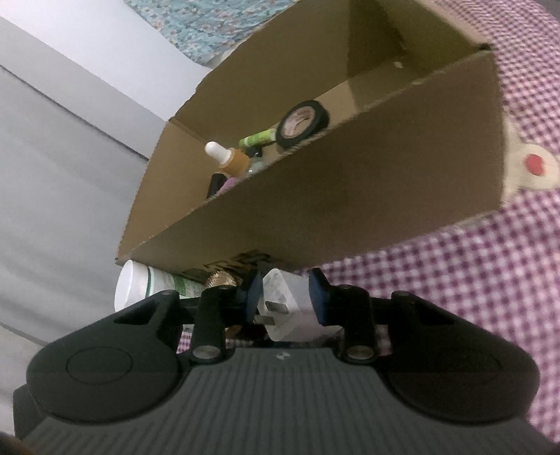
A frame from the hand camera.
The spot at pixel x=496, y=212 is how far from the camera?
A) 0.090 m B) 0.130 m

B)

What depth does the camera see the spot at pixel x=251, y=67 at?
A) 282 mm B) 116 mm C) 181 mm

A)

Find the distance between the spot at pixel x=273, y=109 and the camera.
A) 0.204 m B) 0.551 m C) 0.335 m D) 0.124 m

C)

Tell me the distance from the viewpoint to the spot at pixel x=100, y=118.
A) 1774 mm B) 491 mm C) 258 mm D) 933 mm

D)

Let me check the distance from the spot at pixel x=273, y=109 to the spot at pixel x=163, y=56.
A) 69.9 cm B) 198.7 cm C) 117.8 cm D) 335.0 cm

C)

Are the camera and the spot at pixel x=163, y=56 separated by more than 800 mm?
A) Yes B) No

A)

